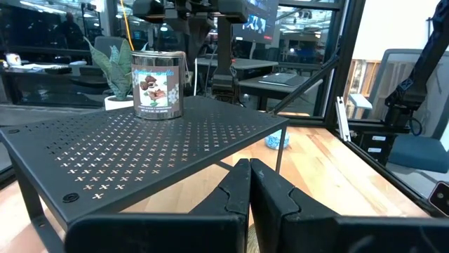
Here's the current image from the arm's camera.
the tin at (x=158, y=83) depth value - 32 centimeters
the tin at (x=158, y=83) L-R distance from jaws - left by 11 centimeters
